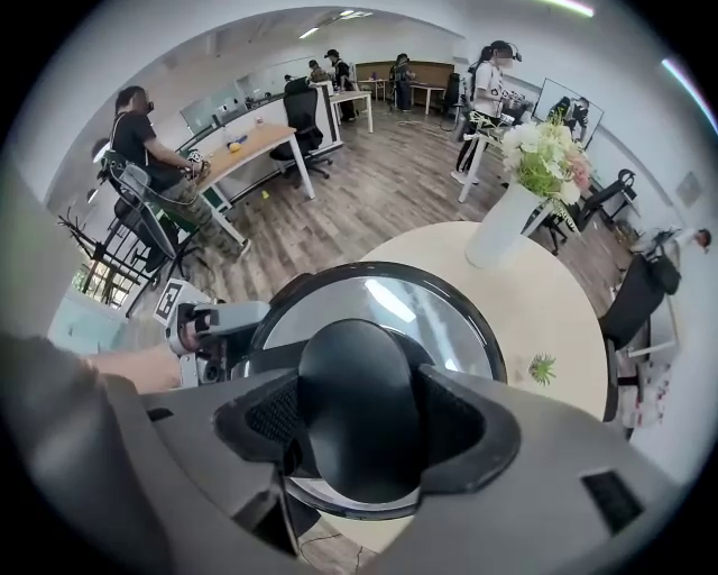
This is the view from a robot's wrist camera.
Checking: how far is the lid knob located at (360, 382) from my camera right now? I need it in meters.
0.088

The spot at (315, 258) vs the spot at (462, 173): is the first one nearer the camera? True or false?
true

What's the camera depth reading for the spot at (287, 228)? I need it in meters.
1.590

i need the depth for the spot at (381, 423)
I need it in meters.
0.079

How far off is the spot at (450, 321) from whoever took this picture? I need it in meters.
0.128

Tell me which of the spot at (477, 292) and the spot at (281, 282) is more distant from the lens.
spot at (281, 282)

